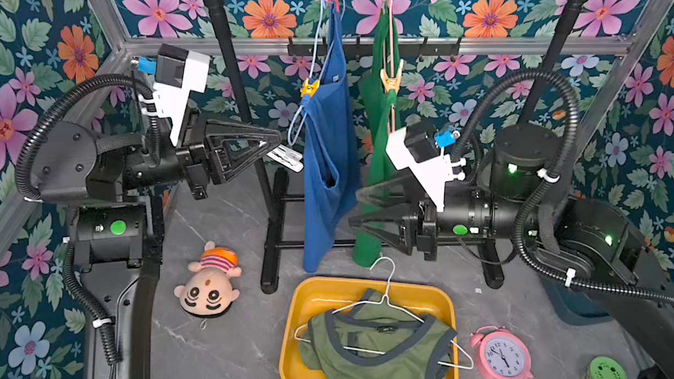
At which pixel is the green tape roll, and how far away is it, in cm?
(610, 377), 79.5 cm
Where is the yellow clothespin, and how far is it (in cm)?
(308, 88), 58.8 cm
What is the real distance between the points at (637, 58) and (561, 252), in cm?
85.0
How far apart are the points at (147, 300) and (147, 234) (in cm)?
7.1
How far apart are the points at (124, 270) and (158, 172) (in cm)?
10.6
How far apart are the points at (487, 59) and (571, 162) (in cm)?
74.3
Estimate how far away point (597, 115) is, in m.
1.083
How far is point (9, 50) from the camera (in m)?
0.667
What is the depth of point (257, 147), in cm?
46.4
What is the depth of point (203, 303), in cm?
87.8
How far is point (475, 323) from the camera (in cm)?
92.3
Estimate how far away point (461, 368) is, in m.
0.788
